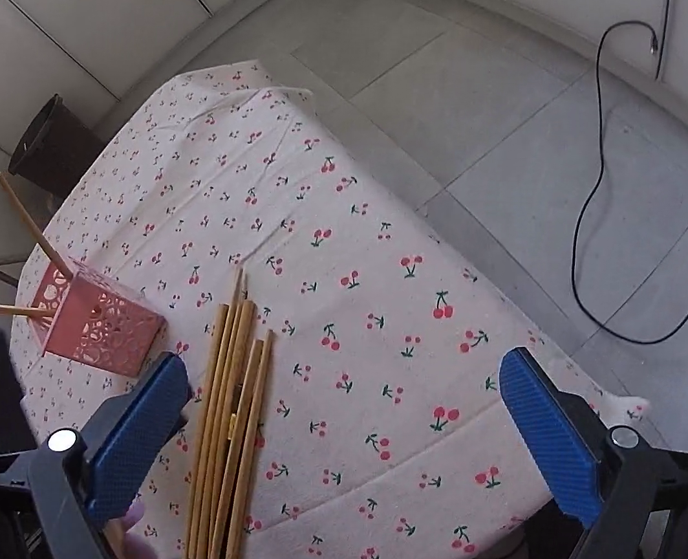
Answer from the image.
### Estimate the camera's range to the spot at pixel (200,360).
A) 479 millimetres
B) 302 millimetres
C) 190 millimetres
B

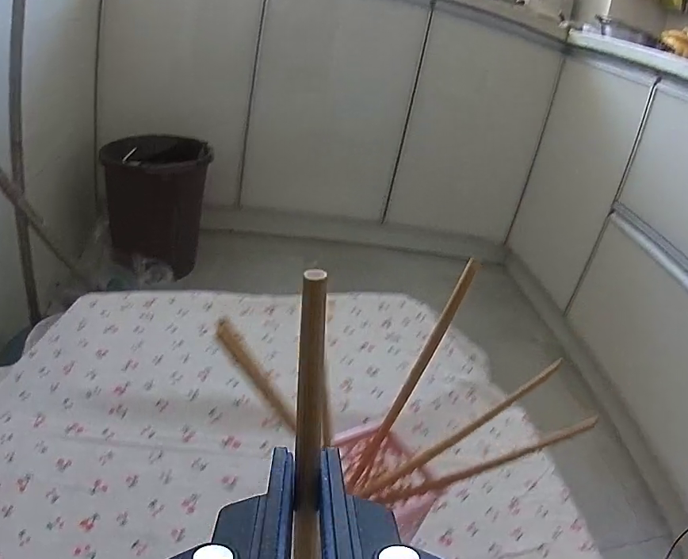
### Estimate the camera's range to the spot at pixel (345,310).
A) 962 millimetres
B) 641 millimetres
B

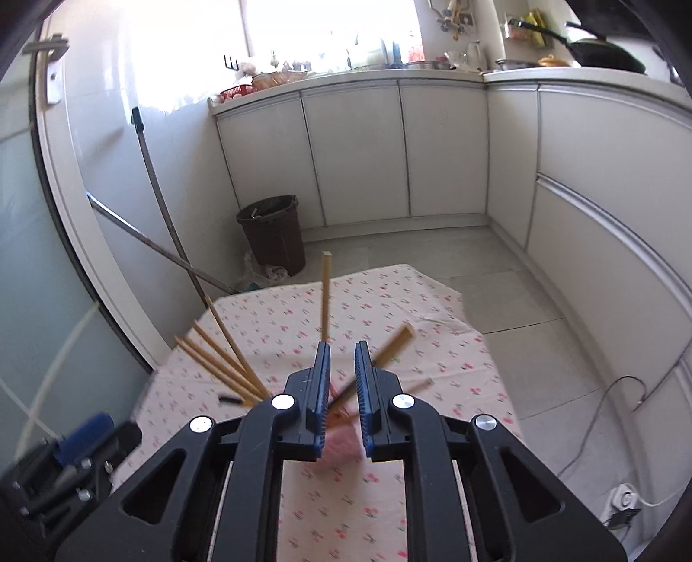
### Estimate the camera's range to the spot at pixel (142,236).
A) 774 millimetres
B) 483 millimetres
B

